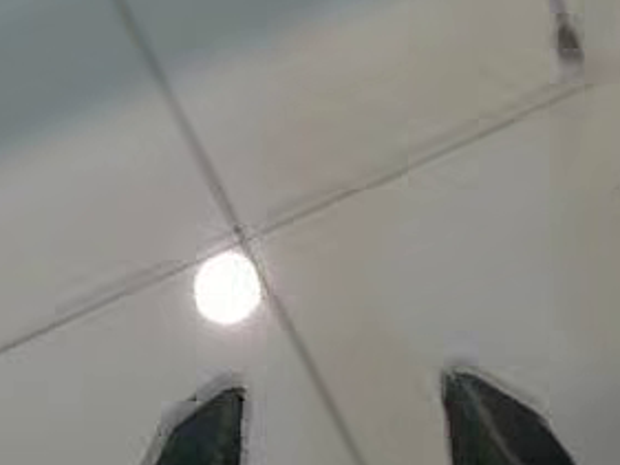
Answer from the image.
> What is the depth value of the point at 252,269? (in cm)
80.4 centimeters.
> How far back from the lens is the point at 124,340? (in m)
0.780 meters.
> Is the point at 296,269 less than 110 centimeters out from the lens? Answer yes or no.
Yes.
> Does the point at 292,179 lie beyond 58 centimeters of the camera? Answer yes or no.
Yes.
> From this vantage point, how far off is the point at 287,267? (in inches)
31.6 inches.
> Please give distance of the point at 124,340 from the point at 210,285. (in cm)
9.0 centimeters.
